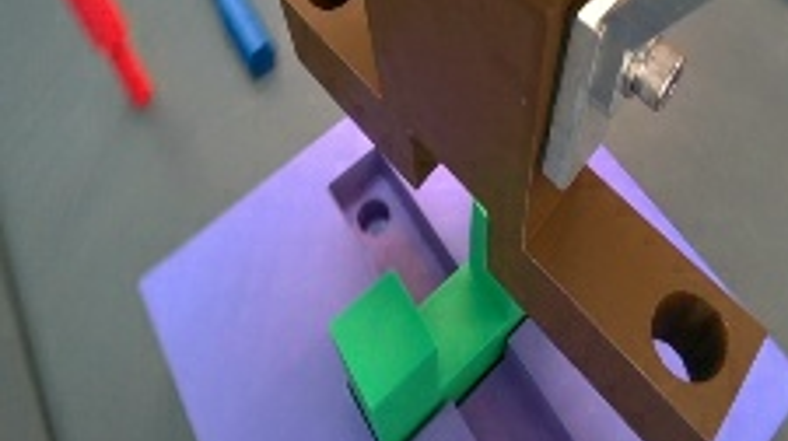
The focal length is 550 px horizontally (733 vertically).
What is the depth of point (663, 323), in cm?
18.4
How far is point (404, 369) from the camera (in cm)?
20.0
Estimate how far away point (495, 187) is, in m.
0.17
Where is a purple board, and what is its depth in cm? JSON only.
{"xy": [239, 316], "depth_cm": 26.6}
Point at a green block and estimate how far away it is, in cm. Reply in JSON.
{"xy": [386, 348], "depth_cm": 20.3}
